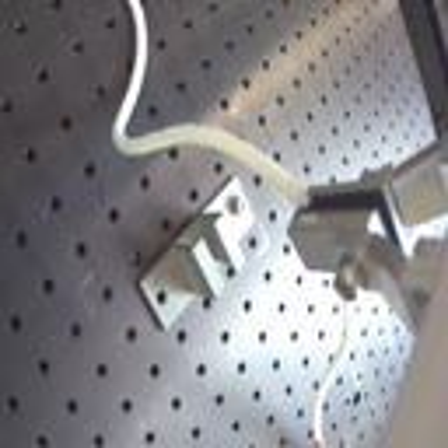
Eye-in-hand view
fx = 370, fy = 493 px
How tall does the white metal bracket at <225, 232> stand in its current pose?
approx. 2.8 centimetres
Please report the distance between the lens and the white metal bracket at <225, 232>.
approx. 21.3 centimetres
